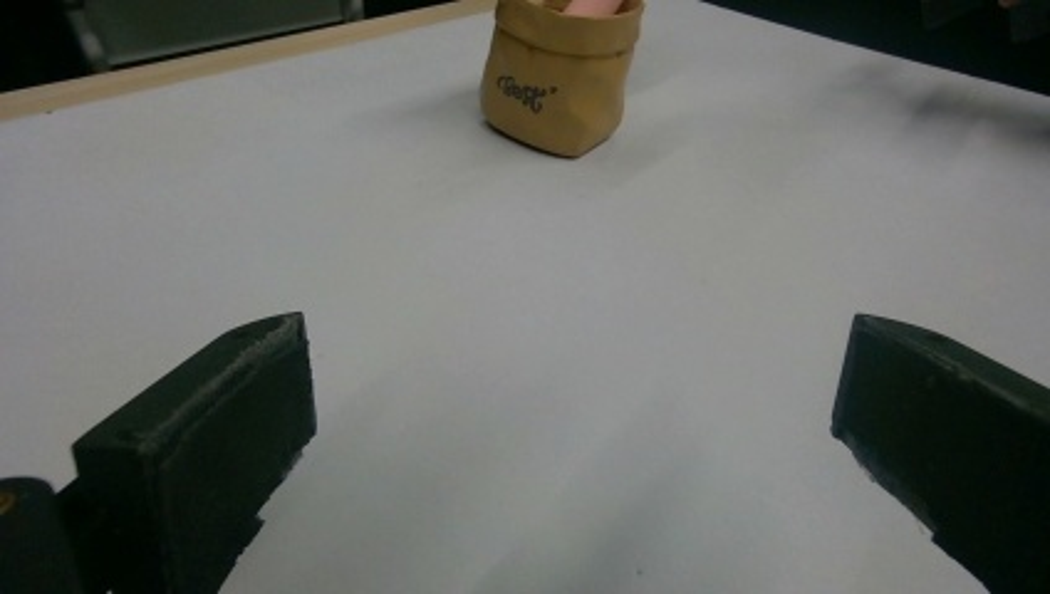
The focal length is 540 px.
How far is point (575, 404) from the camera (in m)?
0.186
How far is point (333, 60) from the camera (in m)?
0.388
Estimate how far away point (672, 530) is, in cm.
15.6
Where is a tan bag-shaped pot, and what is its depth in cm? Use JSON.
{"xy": [558, 55], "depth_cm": 27.0}
